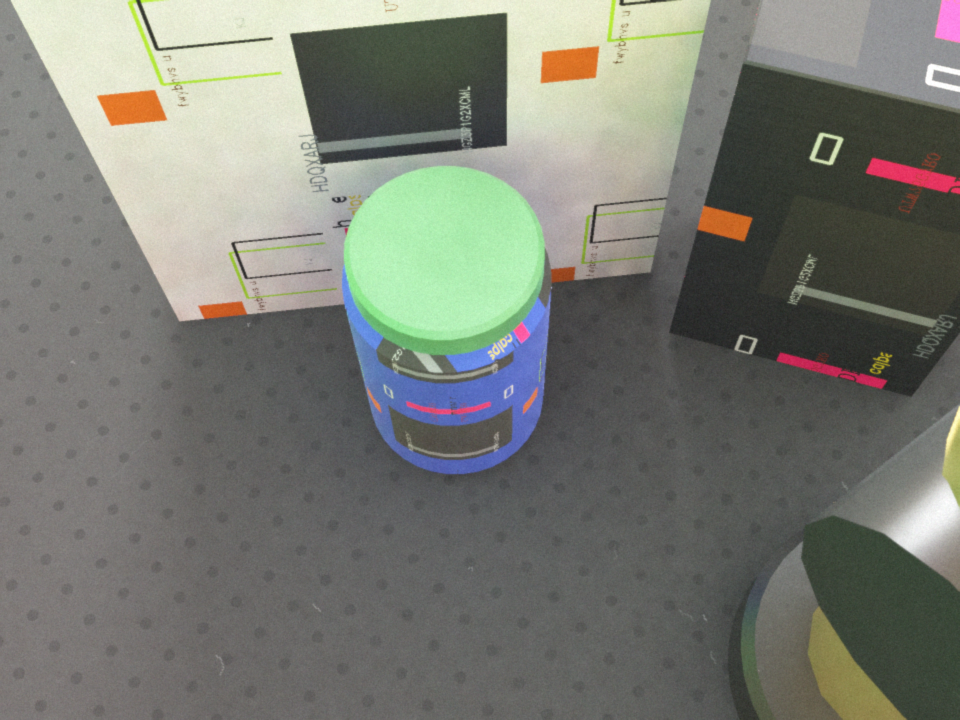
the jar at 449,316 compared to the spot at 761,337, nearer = The jar at 449,316.
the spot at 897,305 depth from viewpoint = 43.7 cm.
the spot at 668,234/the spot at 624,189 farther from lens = The spot at 668,234.
